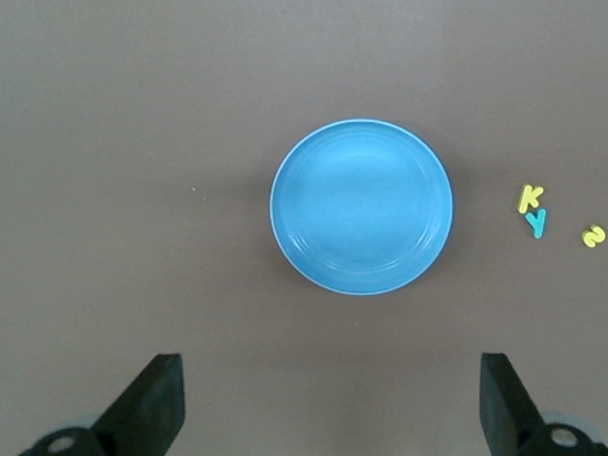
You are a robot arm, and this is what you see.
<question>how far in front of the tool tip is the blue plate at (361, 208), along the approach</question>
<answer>40.3 cm</answer>
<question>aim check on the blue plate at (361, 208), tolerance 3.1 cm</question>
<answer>Yes</answer>
